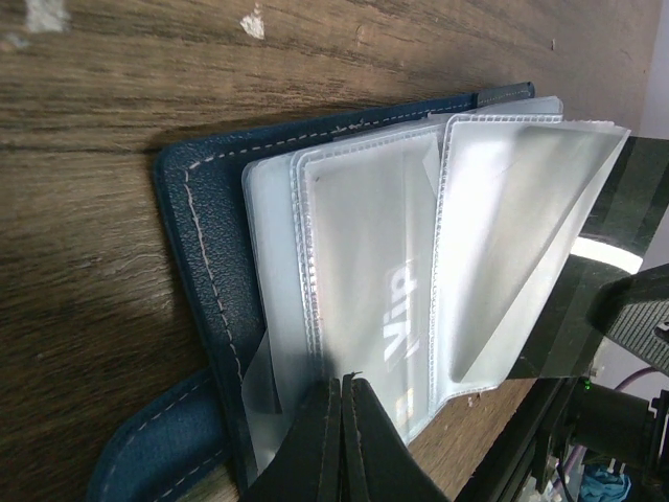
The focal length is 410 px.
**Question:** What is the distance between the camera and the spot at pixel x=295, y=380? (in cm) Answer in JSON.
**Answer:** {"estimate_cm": 8.6}

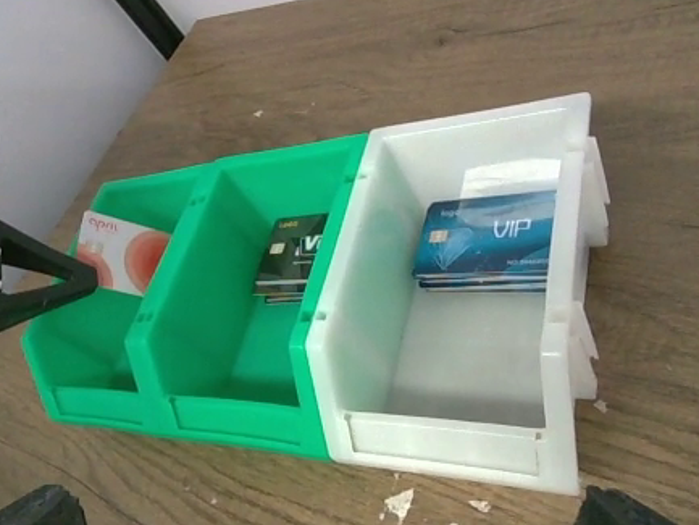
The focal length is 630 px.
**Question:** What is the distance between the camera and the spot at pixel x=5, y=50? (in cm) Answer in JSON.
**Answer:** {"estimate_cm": 67.2}

